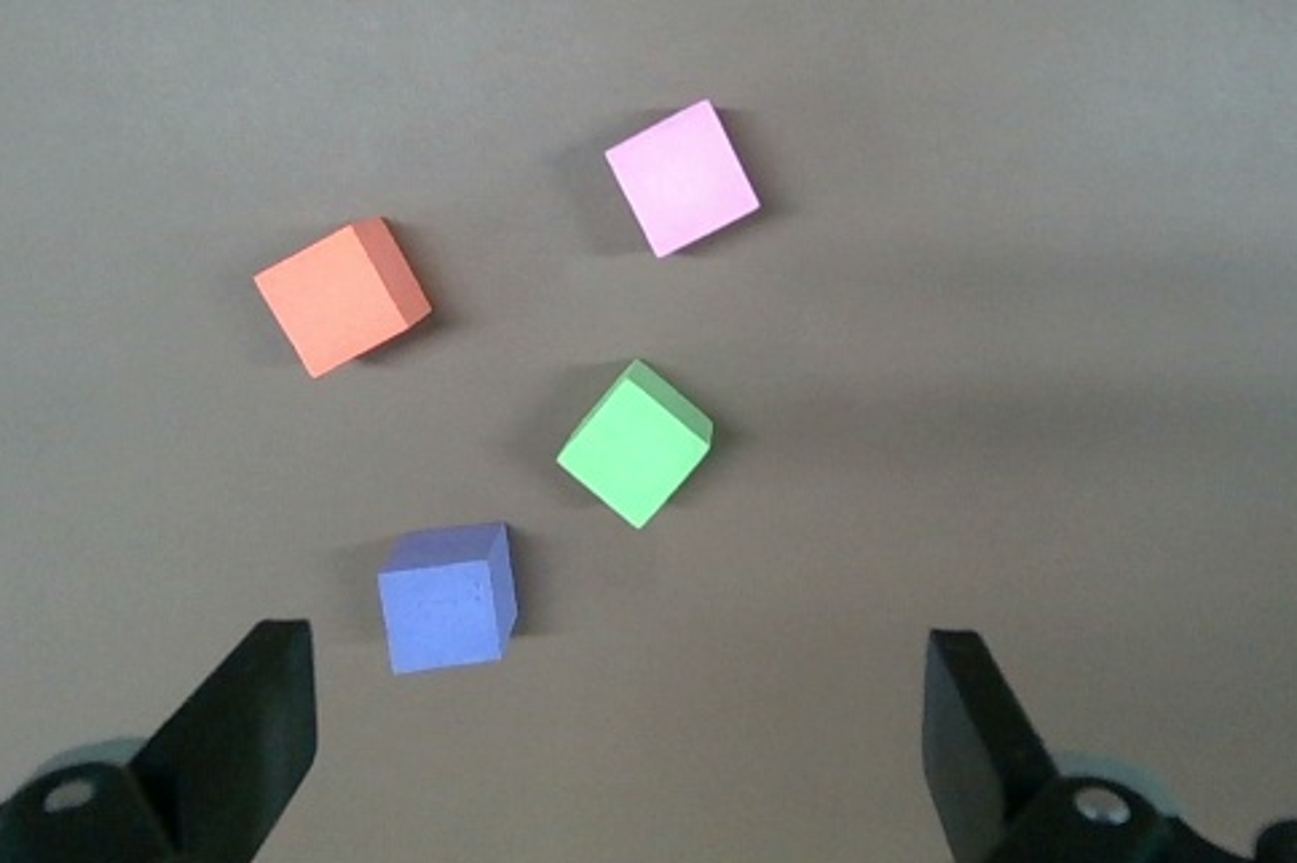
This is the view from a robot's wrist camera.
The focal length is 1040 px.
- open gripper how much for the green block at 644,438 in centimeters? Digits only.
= 6.1
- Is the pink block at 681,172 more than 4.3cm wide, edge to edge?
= Yes.
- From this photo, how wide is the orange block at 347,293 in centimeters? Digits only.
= 7.3
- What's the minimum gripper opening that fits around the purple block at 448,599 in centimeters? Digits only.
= 7.1
